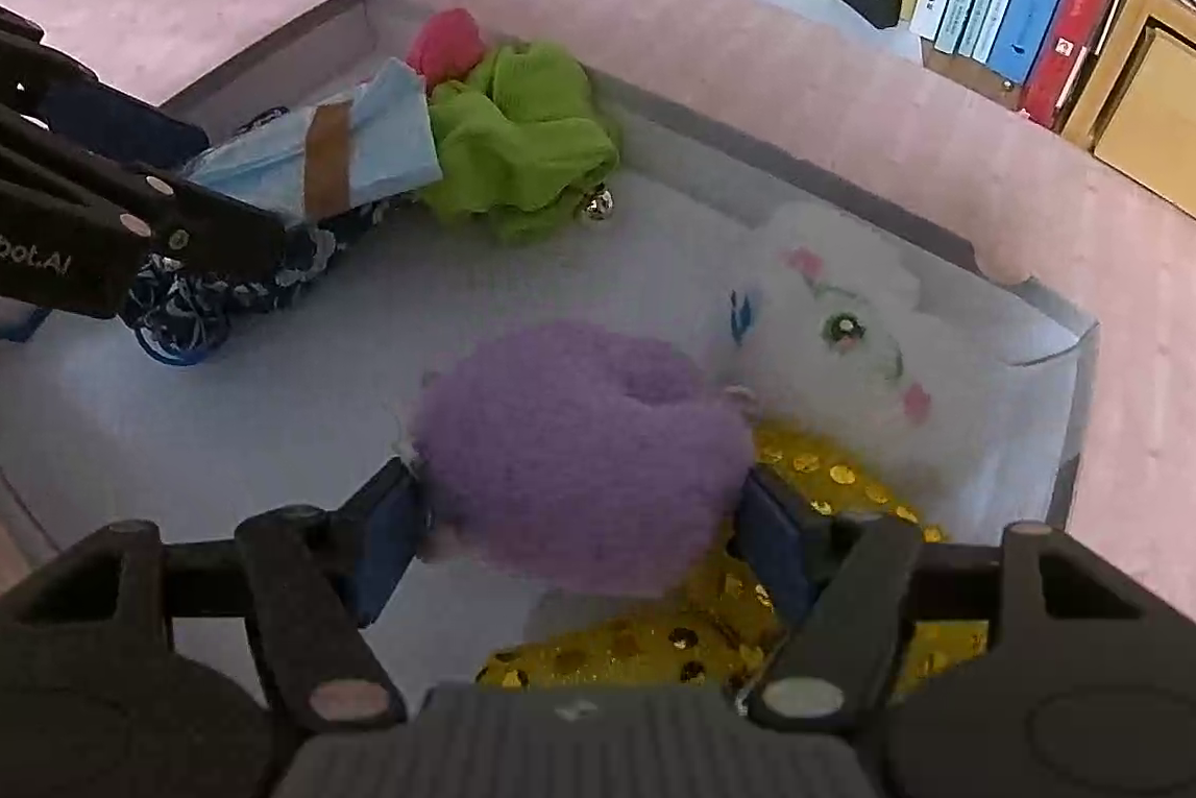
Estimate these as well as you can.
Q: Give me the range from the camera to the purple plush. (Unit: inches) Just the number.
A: 4.7
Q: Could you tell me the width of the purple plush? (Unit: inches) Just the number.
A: 2.2
